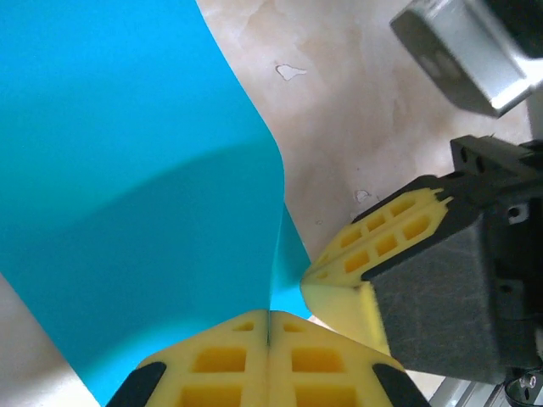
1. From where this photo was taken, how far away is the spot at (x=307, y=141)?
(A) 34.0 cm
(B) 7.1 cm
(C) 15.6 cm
(C) 15.6 cm
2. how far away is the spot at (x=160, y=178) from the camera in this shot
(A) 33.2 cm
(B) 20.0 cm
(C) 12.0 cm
(C) 12.0 cm
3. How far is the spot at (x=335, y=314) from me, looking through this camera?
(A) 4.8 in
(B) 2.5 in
(A) 4.8 in
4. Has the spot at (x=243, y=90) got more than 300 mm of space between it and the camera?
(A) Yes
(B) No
(B) No
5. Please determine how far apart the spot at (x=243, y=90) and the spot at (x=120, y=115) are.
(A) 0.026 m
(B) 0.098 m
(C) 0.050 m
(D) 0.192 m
(C) 0.050 m
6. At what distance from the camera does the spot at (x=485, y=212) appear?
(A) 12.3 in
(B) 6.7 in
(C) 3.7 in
(C) 3.7 in
